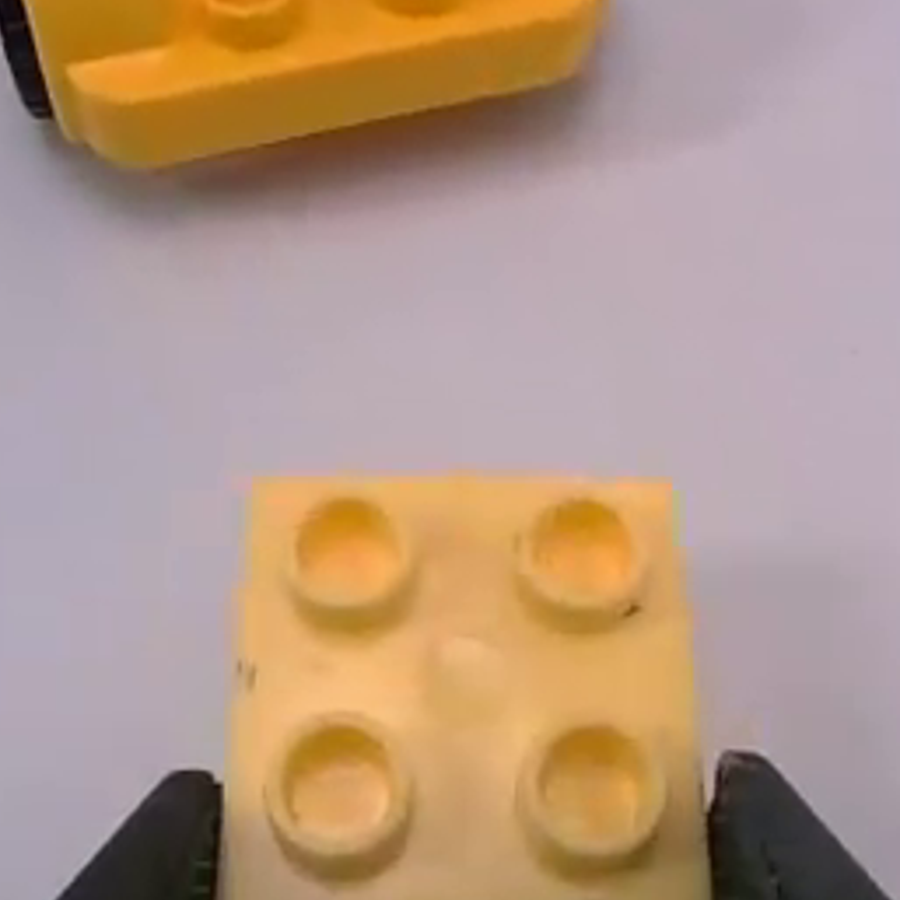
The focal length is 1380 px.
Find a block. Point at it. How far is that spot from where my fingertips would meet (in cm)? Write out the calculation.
Where the fingertips would meet: pixel (462, 841), depth ≈ 9.5 cm
Block: pixel (467, 898), depth ≈ 8.4 cm
Forward = object depth − fingertip depth = 8.4 − 9.5 = -1.1 cm
Right of the fingertips ≈ 0.0 cm
Down from the fingertips ≈ -0.1 cm
Straight-line distance = √(forward² + right² + down²) = √((-1.1)² + 0.0² + (-0.1)²) = 1.1 cm
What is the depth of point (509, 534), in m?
0.097
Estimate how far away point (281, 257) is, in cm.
13.6
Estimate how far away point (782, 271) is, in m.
0.137
